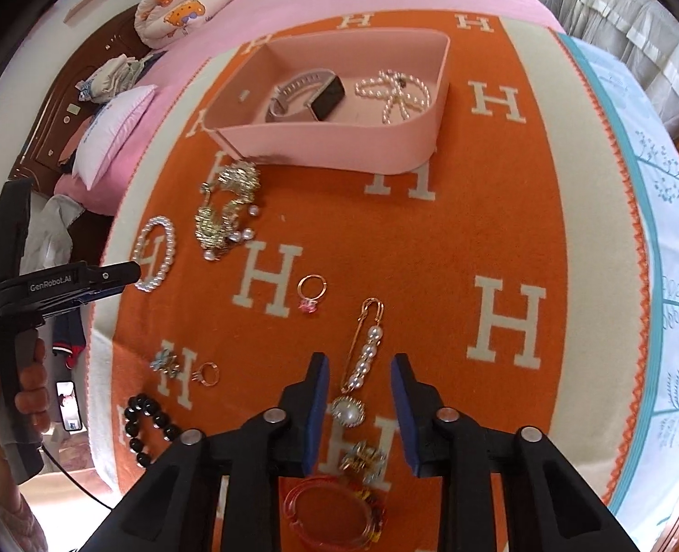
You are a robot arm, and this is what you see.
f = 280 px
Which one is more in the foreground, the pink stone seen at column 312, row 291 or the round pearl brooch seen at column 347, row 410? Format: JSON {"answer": "round pearl brooch"}
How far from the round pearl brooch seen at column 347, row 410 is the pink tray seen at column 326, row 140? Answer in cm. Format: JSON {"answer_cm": 17.7}
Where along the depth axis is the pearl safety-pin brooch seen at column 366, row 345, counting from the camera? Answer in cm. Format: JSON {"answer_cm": 16.9}
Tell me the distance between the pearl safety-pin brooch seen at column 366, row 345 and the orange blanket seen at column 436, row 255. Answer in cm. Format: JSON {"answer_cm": 7.3}
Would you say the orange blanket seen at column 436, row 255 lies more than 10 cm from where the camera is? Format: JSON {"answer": true}
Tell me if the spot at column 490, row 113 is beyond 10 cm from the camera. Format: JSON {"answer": true}
